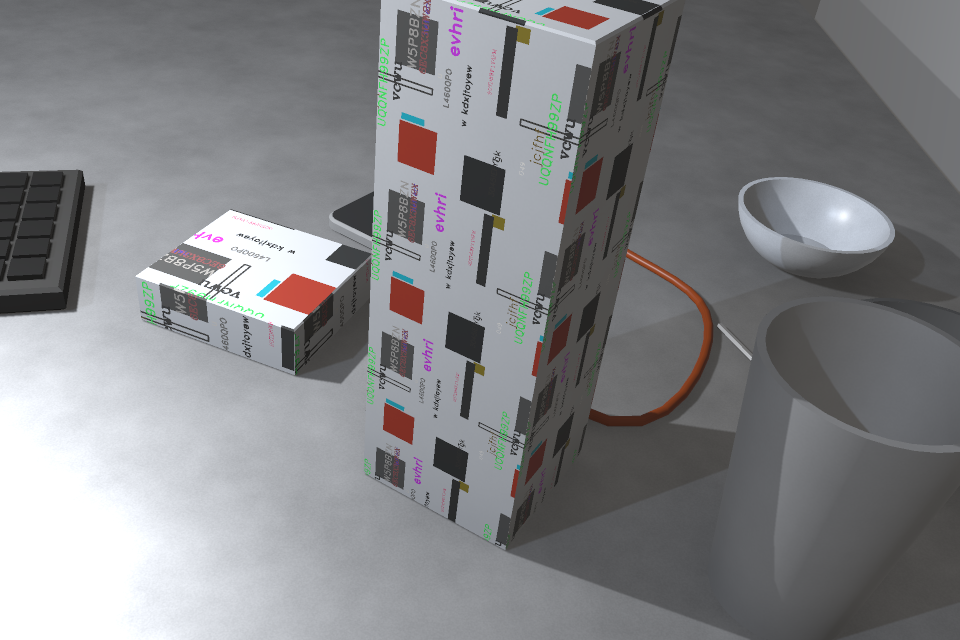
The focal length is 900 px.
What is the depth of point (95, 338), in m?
0.44
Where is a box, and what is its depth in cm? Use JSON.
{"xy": [256, 289], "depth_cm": 43.7}
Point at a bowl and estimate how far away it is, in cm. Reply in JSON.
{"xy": [812, 225], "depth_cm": 58.9}
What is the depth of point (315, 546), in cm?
35.0
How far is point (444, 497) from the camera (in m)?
0.36
